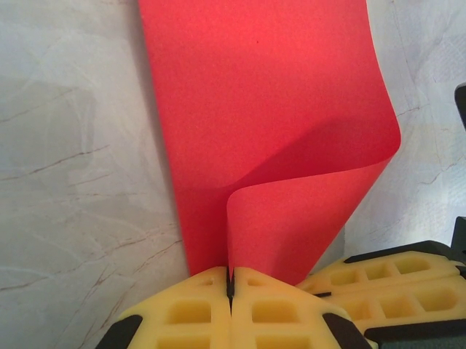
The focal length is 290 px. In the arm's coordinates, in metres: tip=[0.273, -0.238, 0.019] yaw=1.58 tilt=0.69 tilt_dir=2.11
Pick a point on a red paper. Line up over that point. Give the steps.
Red paper: at (279, 121)
Going straight down, the gripper lands at: (225, 279)
Error right in the image ≈ 0.019 m
Error up in the image ≈ 0.052 m
Image right, in the arm's axes = (cos(yaw), sin(yaw)) = (cos(1.58), sin(1.58)) = (-0.009, 1.000)
Image up, in the arm's axes = (-sin(yaw), cos(yaw)) = (-1.000, -0.009)
Move = error right × image right + error up × image up = 0.019 × (-0.009, 1.000) + 0.052 × (-1.000, -0.009) = (-0.052, 0.019) m
New position = tip + move = (0.273, -0.238) + (-0.052, 0.019) = (0.221, -0.219) m
Length of the move = √((-0.052)² + 0.019²) = 0.055 m
Lined up already (within 0.02 m)? 0.055 ≥ 0.02, so no
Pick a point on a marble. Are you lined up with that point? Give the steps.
Marble: at (91, 245)
Going straight down, the gripper lands at: (225, 279)
Error right in the image ≈ -0.041 m
Error up in the image ≈ 0.020 m
Image right, in the arm's axes = (cos(yaw), sin(yaw)) = (cos(1.58), sin(1.58)) = (-0.009, 1.000)
Image up, in the arm's axes = (-sin(yaw), cos(yaw)) = (-1.000, -0.009)
Move = error right × image right + error up × image up = -0.041 × (-0.009, 1.000) + 0.020 × (-1.000, -0.009) = (-0.020, -0.041) m
New position = tip + move = (0.273, -0.238) + (-0.020, -0.041) = (0.253, -0.279) m
Length of the move = √((-0.020)² + (-0.041)²) = 0.046 m
Lined up (within 0.02 m)? 0.046 ≥ 0.02, so no
